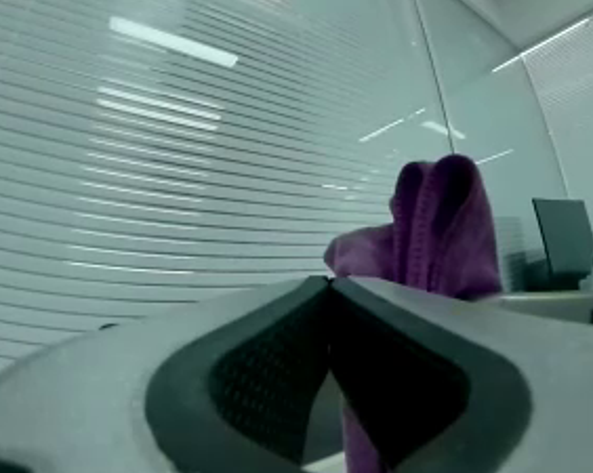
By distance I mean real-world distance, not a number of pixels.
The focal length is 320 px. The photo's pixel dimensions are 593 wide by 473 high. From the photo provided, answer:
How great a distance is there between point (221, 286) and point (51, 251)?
24.7 centimetres

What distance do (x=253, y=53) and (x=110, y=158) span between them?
13.84 inches

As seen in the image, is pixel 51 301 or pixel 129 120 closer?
pixel 51 301

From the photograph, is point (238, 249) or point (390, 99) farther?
point (390, 99)

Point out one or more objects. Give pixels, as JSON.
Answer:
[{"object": "cloth", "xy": [440, 230]}]

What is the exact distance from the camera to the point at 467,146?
0.948 metres

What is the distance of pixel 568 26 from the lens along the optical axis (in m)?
1.291

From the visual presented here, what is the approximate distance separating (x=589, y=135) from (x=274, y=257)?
6.519 feet

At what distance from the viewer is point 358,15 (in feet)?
2.520

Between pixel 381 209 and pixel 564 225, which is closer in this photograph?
pixel 381 209

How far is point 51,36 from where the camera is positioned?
1.216 ft

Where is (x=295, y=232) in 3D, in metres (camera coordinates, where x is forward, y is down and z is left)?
(0.590, -0.007, 0.002)

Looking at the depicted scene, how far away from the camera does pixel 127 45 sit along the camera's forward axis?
0.440 m

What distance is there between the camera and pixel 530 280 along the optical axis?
3.415 feet

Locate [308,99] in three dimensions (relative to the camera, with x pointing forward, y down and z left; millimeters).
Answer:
(634, -289, -22)

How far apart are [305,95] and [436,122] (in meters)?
0.481

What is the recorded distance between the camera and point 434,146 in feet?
2.789

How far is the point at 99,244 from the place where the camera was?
0.422 m
